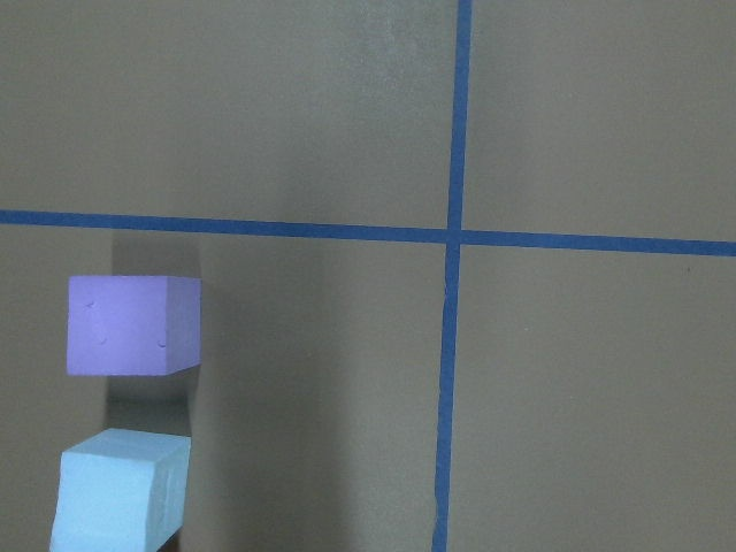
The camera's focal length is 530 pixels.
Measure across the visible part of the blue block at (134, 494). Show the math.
Real span: about 8.3 cm
Edges: (60, 487), (183, 500)
Span in pixels = sqrt((183 - 60)^2 + (500 - 487)^2) = 124 px
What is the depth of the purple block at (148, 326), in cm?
33.2
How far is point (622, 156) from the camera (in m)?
0.384
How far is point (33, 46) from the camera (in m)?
0.397
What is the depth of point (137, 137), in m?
0.393
